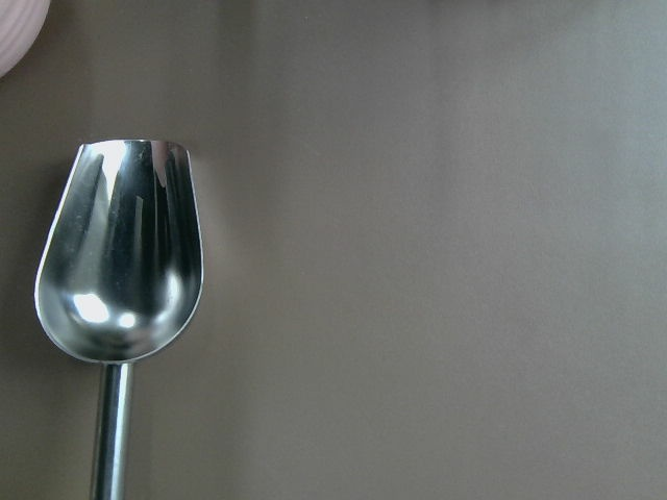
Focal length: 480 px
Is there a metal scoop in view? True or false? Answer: True
